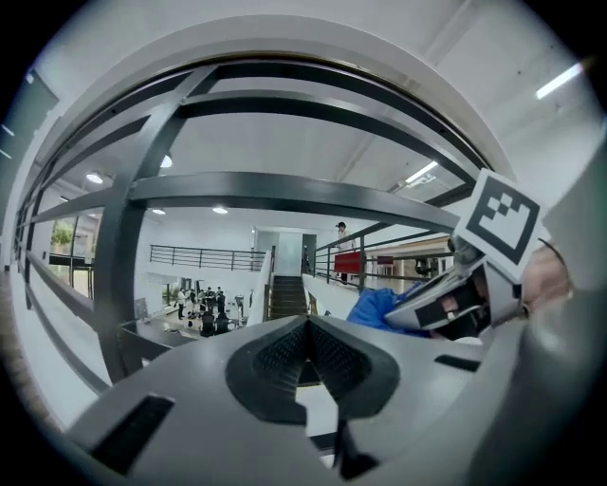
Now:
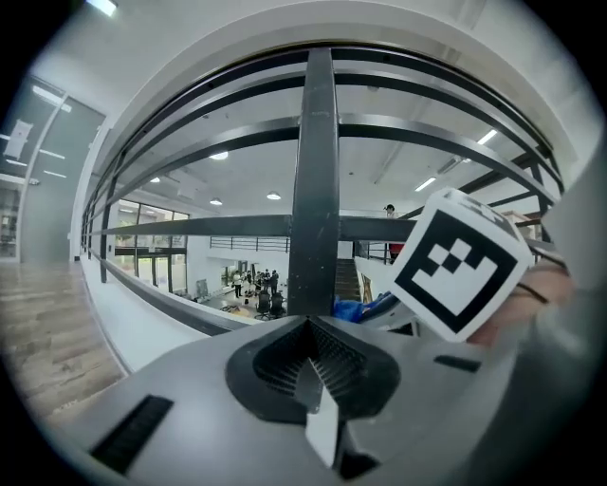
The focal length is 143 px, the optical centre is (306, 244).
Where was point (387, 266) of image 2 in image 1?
[330, 285]
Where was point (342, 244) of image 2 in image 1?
[293, 260]
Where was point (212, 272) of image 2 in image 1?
[153, 290]
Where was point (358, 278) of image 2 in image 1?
[305, 296]
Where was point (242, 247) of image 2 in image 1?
[184, 262]
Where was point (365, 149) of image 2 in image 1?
[315, 170]
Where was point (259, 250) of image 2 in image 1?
[202, 266]
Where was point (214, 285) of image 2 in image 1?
[154, 305]
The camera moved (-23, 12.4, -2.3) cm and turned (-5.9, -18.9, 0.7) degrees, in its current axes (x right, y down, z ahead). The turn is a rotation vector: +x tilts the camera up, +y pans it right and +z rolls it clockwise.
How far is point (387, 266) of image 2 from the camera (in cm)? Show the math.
Same point in image 1: (330, 285)
Lens distortion: too large to triangulate
Depth by eye ≈ 279.3 cm
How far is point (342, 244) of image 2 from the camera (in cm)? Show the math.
Same point in image 1: (293, 260)
Lens distortion: small
Without the rotation = (293, 260) rotated by (5.9, 18.9, -0.7) degrees = (341, 245)
Disparity in x = 341 - 342 = -1 px, too small to triangulate
Depth by eye ≈ 811.1 cm
